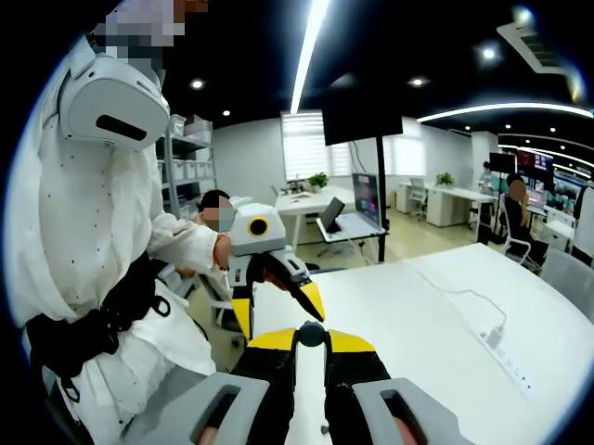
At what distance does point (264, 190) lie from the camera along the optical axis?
4.26m

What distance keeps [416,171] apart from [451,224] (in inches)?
70.32

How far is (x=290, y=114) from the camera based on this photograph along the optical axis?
387.3 cm

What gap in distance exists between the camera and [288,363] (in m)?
0.07

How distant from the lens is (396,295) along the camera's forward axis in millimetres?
555

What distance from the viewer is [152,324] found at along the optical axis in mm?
176

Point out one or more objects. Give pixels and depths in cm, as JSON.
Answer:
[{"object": "dark stopper", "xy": [311, 335], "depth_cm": 11.7}]

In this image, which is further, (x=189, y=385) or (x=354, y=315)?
(x=354, y=315)

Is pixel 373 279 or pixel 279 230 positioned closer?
pixel 279 230

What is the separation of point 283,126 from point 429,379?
4689mm

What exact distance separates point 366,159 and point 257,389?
4.73 metres

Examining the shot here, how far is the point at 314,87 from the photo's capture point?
9.601 ft

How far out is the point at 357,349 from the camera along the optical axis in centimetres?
8.0

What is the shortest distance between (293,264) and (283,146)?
4.37m

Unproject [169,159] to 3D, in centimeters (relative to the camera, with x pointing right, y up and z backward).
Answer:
(-121.7, 68.2, -133.5)

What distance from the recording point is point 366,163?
13.797 feet

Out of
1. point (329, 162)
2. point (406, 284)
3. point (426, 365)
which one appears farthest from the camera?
point (329, 162)

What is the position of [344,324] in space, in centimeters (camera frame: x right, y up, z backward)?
(9.8, -22.7, -47.1)
